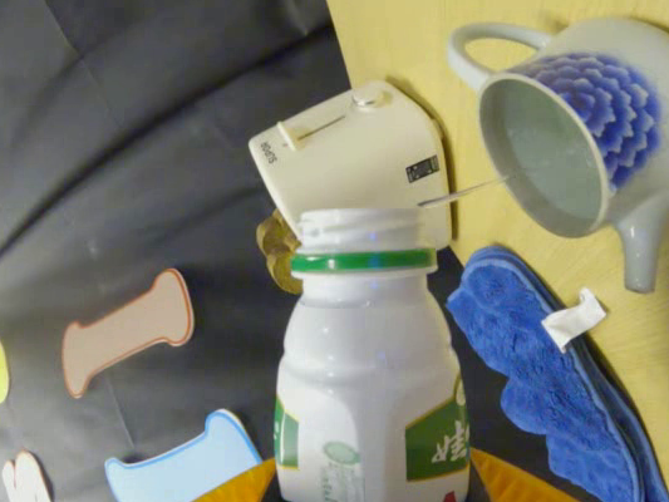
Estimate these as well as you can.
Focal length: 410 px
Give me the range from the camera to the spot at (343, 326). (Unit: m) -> Approximately 0.095 metres.
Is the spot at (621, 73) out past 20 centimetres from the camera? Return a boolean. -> False
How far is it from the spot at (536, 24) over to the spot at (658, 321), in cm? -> Best guess: 19.9 centimetres.
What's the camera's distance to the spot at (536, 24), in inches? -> The spot at (536, 24) sits about 5.6 inches away.
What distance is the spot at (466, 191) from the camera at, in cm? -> Estimated at 37.1 centimetres.
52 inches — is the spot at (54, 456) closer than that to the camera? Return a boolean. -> True
